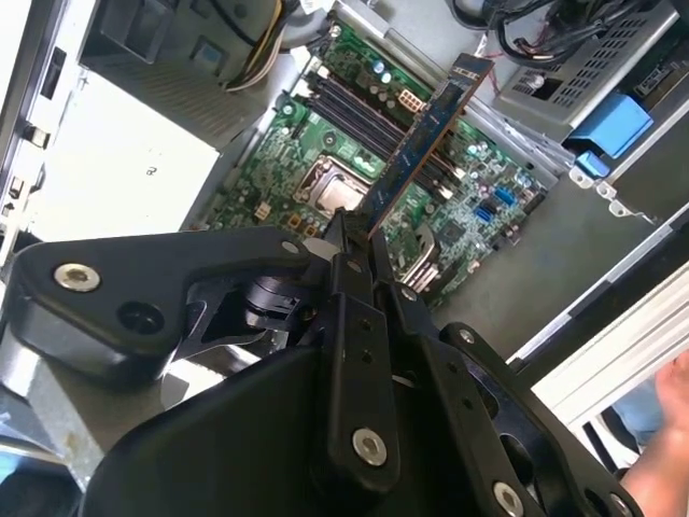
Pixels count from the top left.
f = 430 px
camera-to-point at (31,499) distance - 155.0 cm.
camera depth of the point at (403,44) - 35.4 cm.
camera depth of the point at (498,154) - 38.0 cm.
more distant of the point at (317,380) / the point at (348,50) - The point at (348,50).
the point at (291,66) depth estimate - 35.5 cm.
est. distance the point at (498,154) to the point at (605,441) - 92.4 cm.
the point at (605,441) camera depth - 98.1 cm.
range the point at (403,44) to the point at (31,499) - 199.6 cm.
